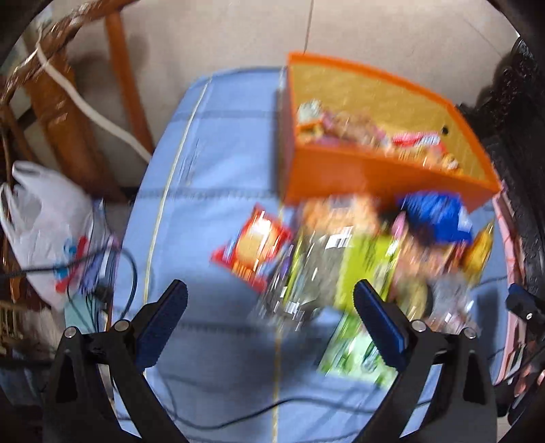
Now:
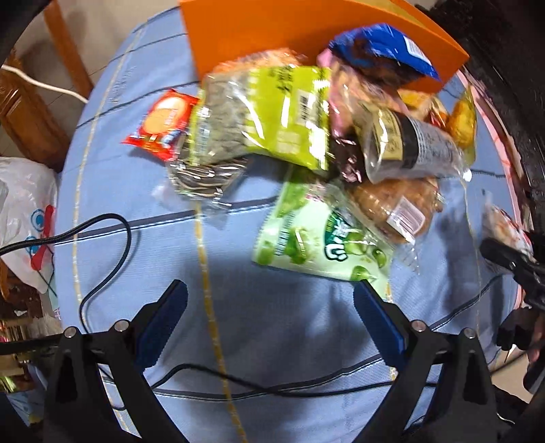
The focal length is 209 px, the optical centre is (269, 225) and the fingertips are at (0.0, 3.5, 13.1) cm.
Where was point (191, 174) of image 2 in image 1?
[280, 309]
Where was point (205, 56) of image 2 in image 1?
[300, 188]
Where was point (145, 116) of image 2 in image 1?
[236, 238]
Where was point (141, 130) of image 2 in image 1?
[232, 253]
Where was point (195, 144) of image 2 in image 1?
[290, 292]
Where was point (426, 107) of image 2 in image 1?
[453, 247]
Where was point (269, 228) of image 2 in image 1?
[329, 351]
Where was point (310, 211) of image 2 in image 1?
[358, 341]
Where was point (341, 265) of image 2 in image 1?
[370, 375]
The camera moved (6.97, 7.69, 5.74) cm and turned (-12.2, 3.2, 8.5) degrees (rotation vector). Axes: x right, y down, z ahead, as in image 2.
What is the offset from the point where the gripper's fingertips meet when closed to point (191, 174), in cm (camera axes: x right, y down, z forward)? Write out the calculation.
Match in image 1: (280, 309)
Lens distortion: too large to triangulate
Depth by eye ~ 15.1 cm
Right of the camera ~ -6.1 cm
Down from the camera ~ -3.9 cm
Offset = (right, down, depth) - fingertips = (-6.1, -3.9, 15.1) - (0.0, 3.5, 13.1) = (-6.1, -7.4, 2.0) cm
Between the fingers? no
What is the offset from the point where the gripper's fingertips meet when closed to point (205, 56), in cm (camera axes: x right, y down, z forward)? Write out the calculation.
Match in image 1: (300, 188)
Lens distortion: too large to triangulate
Depth by eye ~ 14.8 cm
Right of the camera ~ -6.3 cm
Down from the camera ~ -16.5 cm
Offset = (right, down, depth) - fingertips = (-6.3, -16.5, 14.8) - (0.0, 3.5, 13.1) = (-6.3, -20.0, 1.7) cm
Between the fingers? no
